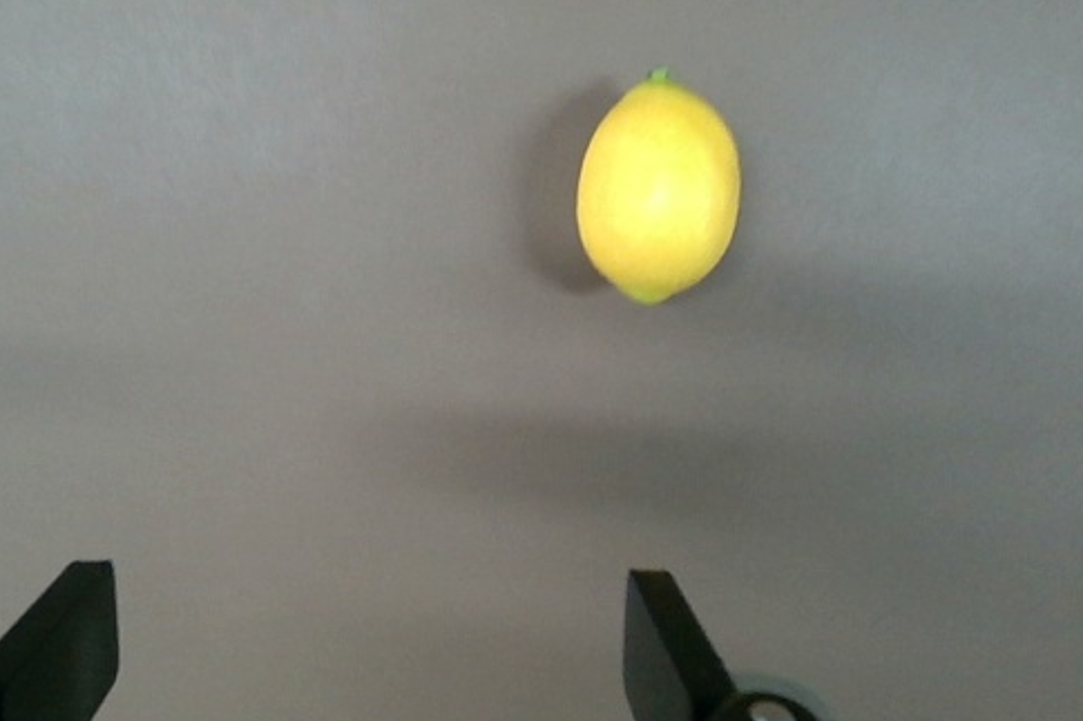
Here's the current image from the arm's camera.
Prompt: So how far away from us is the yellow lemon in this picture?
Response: Along the camera's viewing axis, the yellow lemon is 339 mm out.

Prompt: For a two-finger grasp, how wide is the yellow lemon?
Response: The physical width of the yellow lemon comes out to 71 mm.

